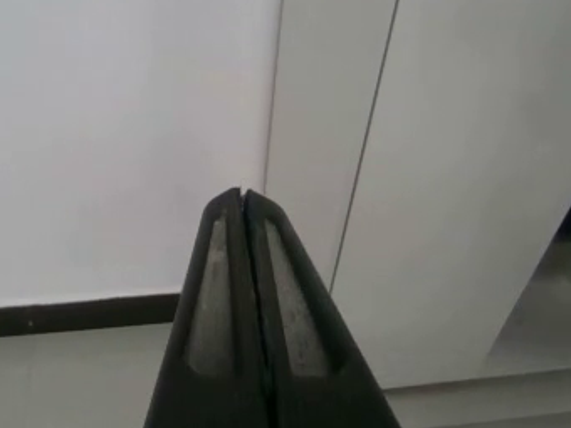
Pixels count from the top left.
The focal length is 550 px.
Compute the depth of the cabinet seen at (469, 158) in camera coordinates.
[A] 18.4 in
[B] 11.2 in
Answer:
A
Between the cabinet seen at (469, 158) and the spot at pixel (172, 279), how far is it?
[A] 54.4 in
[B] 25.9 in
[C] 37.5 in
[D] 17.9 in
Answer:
D
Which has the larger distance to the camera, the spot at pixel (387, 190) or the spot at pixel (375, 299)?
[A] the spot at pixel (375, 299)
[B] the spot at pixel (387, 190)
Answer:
A
